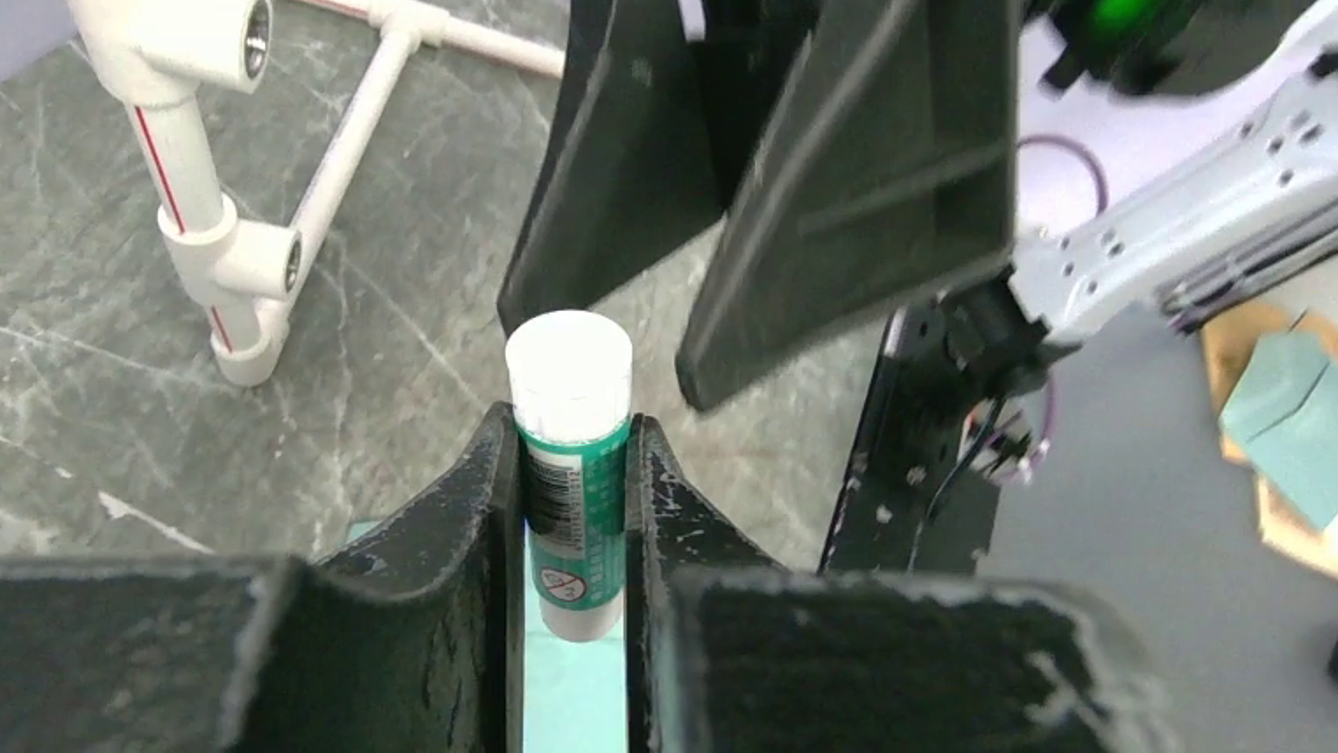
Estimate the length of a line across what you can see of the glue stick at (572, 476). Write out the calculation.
Real size ≈ 1.4 cm
Edge pixels: (524, 476), (624, 476)
Size in the image = 624 − 524 = 100 px
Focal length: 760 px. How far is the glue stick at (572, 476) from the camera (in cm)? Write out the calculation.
Distance from the camera = focal length × real size ÷ size in the image = 760 × 1.4 ÷ 100 = 10.6 cm
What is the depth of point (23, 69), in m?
0.574
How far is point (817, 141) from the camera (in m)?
0.130
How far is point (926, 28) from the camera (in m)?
0.140
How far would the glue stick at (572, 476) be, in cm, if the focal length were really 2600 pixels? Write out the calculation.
Distance from the camera = focal length × real size ÷ size in the image = 2600 × 1.4 ÷ 100 = 36.4 cm
